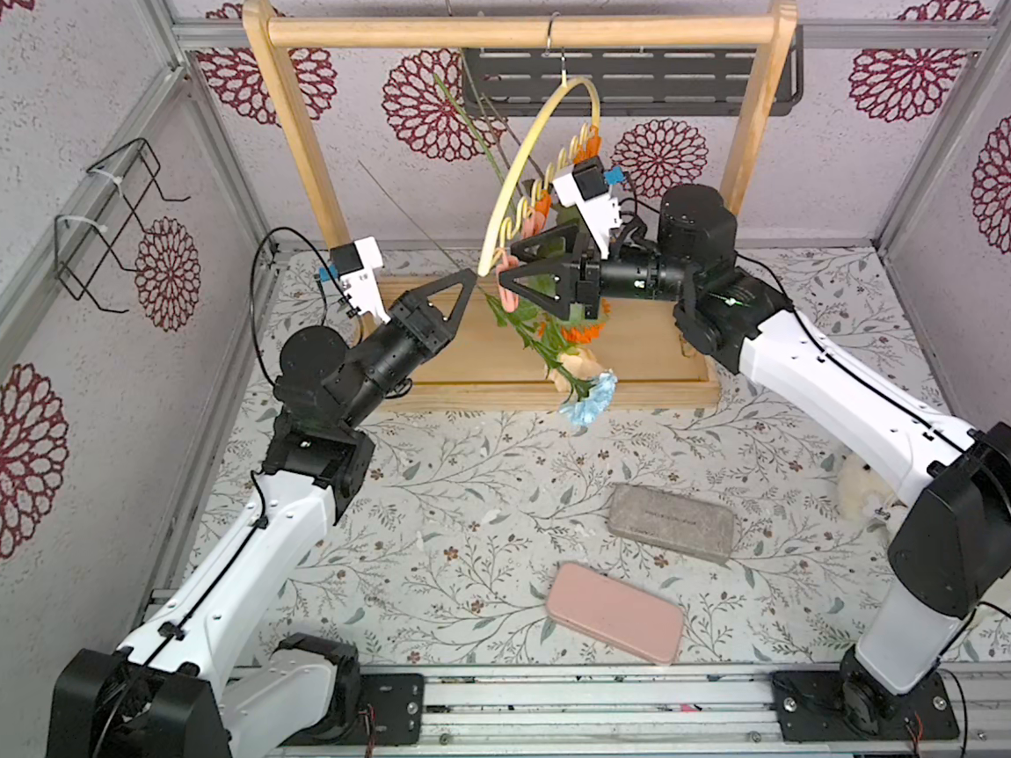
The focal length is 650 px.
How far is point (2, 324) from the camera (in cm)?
64.9
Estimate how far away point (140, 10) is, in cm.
89.4
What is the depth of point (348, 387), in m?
0.58
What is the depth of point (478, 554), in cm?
87.5
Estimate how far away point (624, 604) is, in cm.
81.8
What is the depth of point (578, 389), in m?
0.73
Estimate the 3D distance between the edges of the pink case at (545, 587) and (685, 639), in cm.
17.8
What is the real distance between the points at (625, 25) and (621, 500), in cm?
59.3
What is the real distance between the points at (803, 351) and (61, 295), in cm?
76.5
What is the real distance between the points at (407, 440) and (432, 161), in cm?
48.0
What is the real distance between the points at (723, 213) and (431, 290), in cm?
30.2
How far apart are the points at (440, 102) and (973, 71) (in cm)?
82.1
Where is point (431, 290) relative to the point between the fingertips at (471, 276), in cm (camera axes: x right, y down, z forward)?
-3.9, 1.6, -2.9
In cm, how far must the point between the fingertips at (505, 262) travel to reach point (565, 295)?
8.3
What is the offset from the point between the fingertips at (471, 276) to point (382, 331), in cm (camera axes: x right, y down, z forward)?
-8.2, 5.8, -5.7
